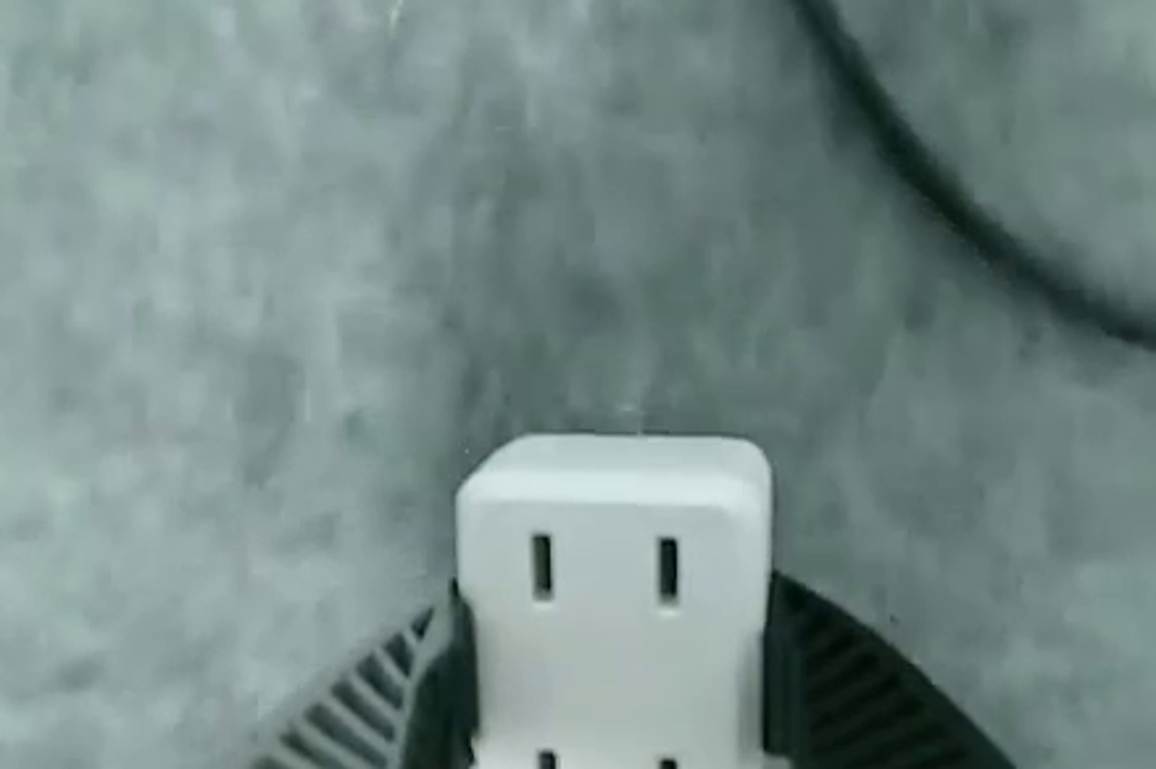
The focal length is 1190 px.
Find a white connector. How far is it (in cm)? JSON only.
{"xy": [612, 554], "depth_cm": 11.1}
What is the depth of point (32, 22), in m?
0.12
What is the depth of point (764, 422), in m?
0.13
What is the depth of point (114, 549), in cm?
12.6
